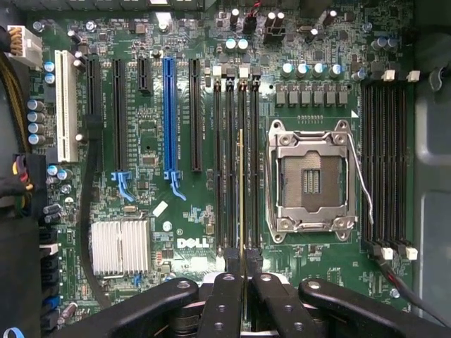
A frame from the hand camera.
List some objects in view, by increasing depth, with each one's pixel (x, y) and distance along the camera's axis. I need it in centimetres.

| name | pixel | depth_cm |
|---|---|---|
| black cable | [94, 124] | 20.4 |
| black cable | [386, 270] | 21.7 |
| black cable | [22, 128] | 21.7 |
| silver heatsink | [119, 247] | 22.4 |
| green computer motherboard | [304, 86] | 23.1 |

